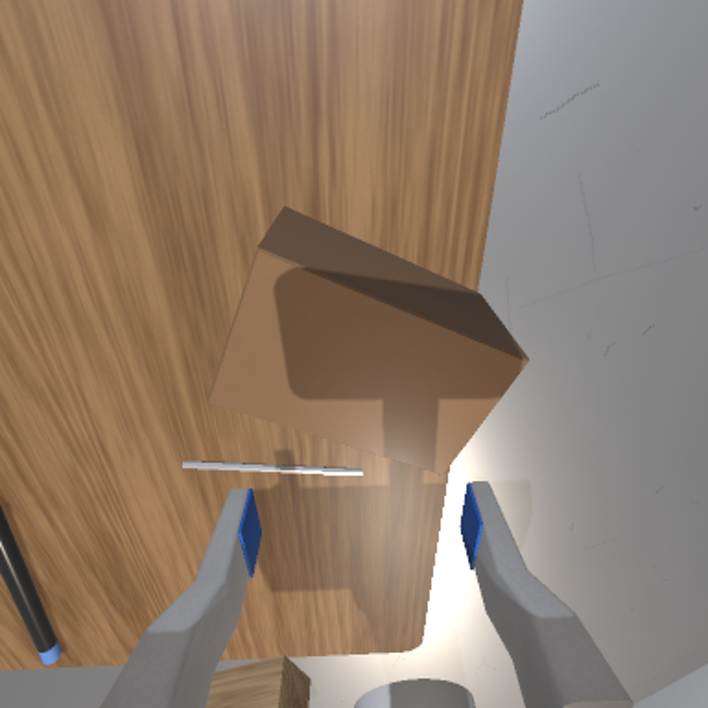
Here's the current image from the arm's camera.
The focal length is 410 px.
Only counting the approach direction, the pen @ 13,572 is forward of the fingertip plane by 3cm.
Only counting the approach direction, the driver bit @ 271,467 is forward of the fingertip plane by 4cm.
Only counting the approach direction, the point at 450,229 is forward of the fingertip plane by 4cm.
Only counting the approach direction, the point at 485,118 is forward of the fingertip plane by 4cm.
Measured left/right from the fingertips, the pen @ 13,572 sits 16cm left.
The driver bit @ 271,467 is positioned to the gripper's left.
